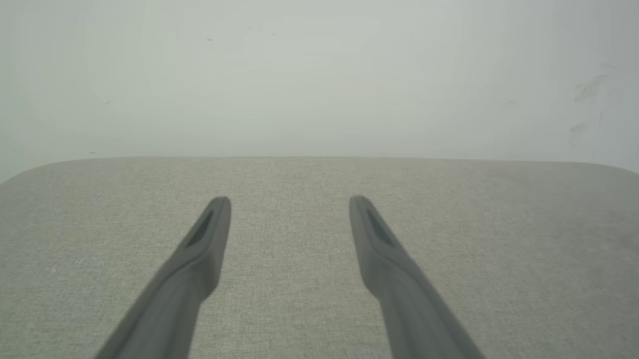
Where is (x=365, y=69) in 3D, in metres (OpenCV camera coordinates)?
(0.091, -0.220, 0.606)

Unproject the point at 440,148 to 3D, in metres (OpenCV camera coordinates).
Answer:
(0.281, -0.074, 0.721)

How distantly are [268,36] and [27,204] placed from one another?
450 millimetres

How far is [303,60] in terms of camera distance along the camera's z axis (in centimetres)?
58.0

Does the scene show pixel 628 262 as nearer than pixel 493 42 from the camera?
Yes

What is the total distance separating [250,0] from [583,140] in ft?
2.769

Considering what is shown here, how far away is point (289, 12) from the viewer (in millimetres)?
537

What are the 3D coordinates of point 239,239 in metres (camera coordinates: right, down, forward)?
(-0.080, 0.059, 0.295)

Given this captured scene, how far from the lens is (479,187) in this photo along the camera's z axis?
1.411 ft

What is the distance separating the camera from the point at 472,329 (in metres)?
0.234

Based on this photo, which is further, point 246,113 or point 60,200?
point 246,113

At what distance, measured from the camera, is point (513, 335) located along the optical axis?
23.3 cm

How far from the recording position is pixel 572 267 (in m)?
0.300

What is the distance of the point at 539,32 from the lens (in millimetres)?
621

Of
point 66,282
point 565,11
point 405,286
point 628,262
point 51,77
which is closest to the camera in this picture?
point 405,286

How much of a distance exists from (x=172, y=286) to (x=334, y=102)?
596 millimetres

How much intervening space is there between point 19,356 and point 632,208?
0.682 metres

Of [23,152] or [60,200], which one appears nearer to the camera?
[60,200]

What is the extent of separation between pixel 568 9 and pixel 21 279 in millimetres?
940

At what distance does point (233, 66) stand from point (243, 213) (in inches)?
14.04

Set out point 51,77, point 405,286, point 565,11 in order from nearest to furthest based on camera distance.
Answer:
1. point 405,286
2. point 51,77
3. point 565,11

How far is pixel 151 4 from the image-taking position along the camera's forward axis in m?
0.500

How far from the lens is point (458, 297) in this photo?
257 millimetres
